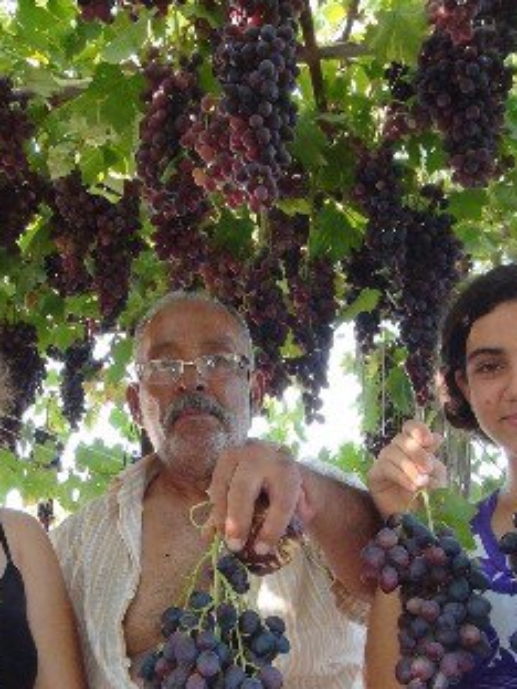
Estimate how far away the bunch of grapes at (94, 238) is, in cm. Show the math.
Edge pixels: (74, 171), (110, 325)
Physical span ≈ 38.0 cm
Apparent span = √((110 - 74)² + (325 - 171)²) = 158 px
Focal length ≈ 1230 px
Distance = focal length · physical span / apparent span = 1230 · 38.0 / 158 = 295.8 cm
